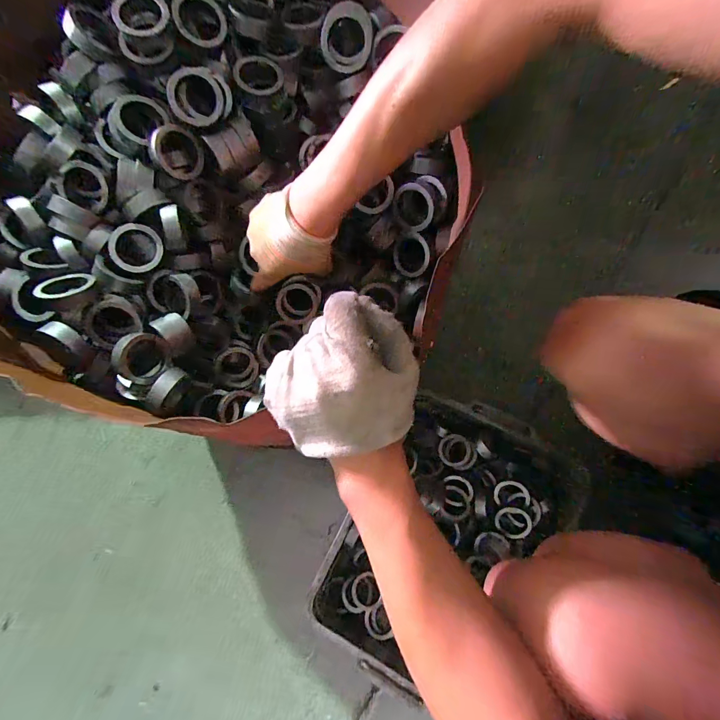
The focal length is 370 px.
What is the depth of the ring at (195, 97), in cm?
38.9
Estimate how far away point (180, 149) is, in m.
0.397
